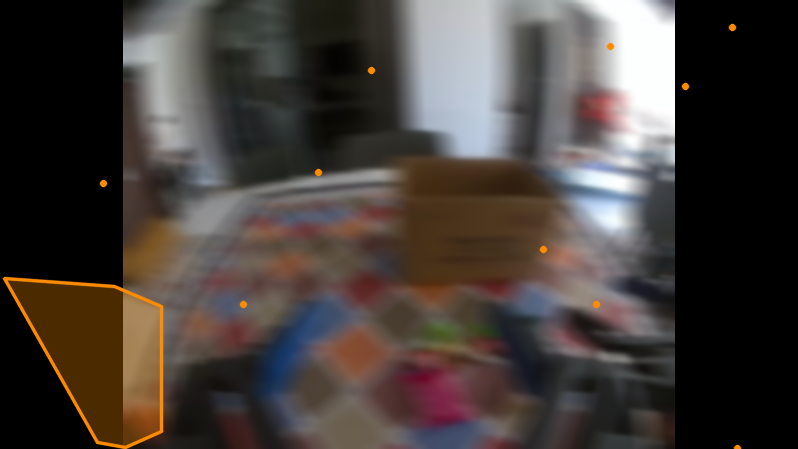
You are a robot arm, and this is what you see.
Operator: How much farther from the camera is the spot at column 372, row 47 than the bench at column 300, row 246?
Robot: Around 77.0 cm.
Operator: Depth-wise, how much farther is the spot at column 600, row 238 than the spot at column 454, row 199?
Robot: Around 14.0 cm.
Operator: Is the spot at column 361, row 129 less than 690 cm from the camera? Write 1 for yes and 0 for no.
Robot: 1
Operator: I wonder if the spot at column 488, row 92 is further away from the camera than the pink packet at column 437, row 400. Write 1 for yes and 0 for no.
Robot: 1
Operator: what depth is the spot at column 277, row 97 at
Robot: Around 130.5 cm.
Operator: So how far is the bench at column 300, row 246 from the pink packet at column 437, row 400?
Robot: Around 37.4 cm.
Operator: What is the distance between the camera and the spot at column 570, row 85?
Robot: Around 157.9 cm.
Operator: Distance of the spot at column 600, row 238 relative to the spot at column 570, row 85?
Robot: Around 234.2 cm.
